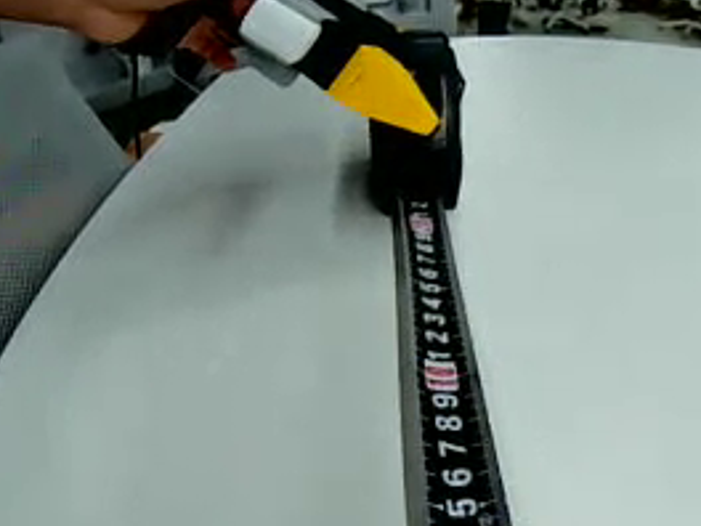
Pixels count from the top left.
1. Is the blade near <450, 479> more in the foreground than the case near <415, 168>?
Yes
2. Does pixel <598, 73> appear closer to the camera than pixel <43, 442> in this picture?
No
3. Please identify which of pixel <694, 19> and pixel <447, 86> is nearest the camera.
pixel <447, 86>
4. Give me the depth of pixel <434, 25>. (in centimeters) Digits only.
114.3
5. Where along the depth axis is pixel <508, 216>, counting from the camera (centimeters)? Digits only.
26.2
